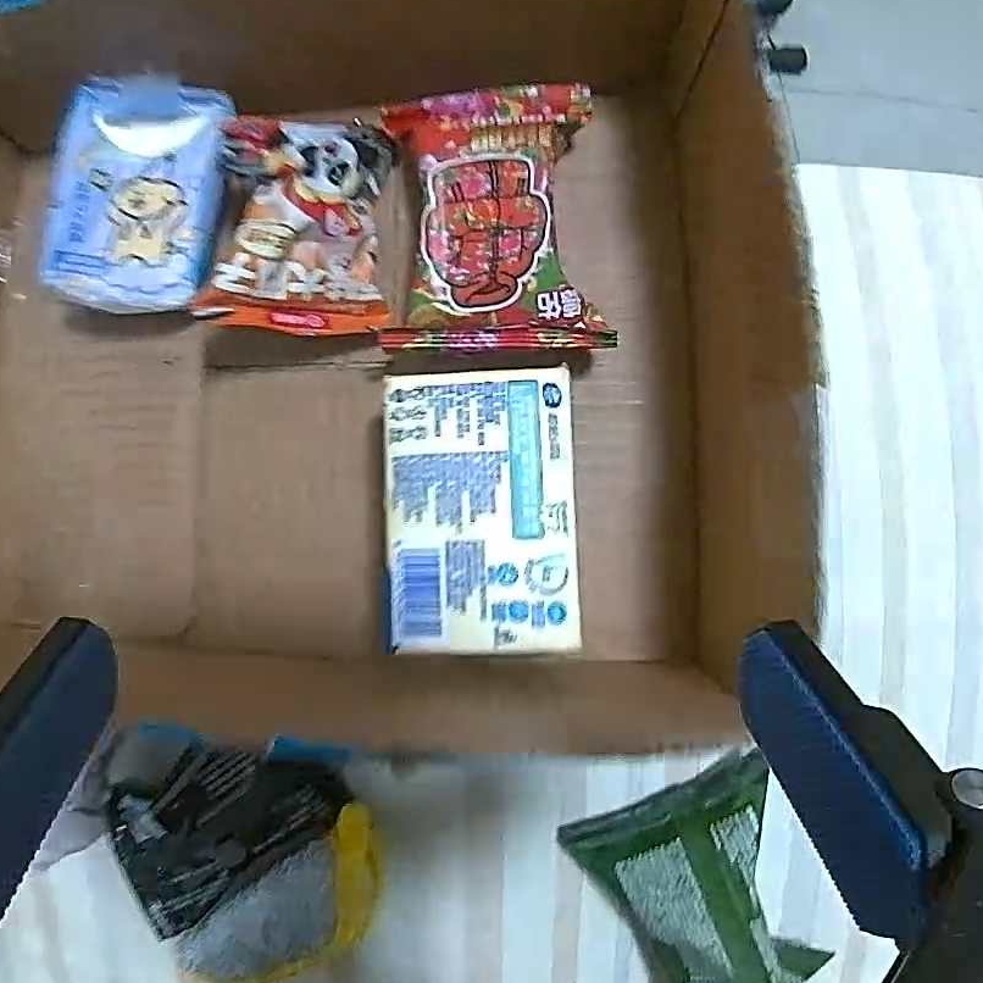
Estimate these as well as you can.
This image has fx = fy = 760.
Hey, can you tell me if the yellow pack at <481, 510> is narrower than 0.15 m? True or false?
true
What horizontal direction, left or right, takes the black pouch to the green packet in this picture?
right
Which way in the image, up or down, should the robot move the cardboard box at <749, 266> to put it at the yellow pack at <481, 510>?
down
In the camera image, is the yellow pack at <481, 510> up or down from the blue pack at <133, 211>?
down
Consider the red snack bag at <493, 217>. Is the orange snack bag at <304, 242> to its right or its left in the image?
left
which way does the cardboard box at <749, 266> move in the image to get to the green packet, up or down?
down
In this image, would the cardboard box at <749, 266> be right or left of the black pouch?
right
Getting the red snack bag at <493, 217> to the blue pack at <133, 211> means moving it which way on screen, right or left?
left
